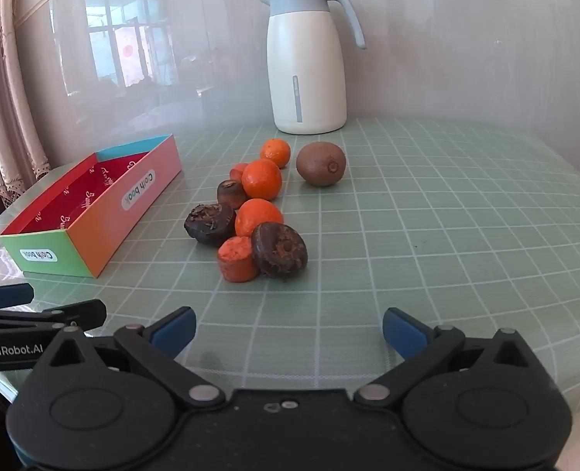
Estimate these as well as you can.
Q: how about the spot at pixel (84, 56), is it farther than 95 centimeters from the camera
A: nope
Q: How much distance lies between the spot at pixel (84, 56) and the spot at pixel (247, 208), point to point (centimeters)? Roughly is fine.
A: 68 centimeters
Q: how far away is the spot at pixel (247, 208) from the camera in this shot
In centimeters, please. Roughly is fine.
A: 22 centimeters
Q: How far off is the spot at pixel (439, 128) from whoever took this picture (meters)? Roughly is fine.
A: 0.43 meters
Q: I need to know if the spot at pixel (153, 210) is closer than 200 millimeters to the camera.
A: nope
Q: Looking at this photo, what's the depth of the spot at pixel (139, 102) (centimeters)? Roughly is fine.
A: 54 centimeters
